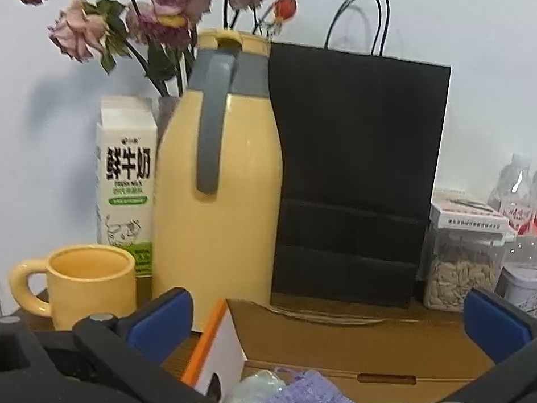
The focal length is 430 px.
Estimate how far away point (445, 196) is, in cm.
59.9
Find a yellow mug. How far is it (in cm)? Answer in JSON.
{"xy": [83, 269], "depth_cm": 39.5}
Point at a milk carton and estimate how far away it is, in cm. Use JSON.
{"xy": [127, 133], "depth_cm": 47.5}
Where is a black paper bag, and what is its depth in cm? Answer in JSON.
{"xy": [358, 120], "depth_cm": 53.5}
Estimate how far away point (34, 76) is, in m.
0.63
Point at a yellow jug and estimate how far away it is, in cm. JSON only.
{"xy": [219, 156], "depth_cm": 36.6}
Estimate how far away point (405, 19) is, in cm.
61.3
